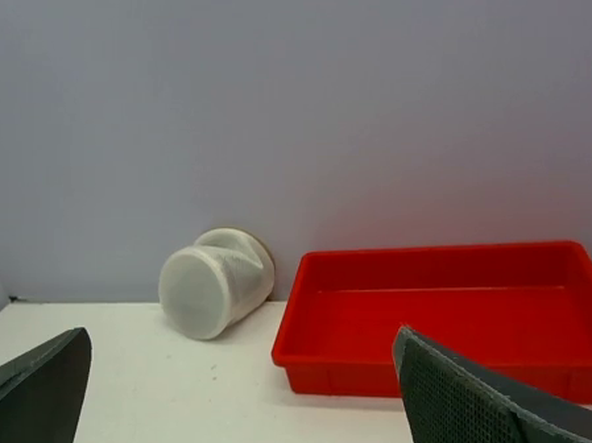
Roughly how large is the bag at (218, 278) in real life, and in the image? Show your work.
True size: about 21.4 cm
Edges: (166, 314), (265, 248)
Size in pixels = sqrt((265 - 166)^2 + (314 - 248)^2) = 119 px
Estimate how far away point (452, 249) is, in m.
0.843
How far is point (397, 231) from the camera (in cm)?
87.1
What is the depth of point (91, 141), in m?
0.939
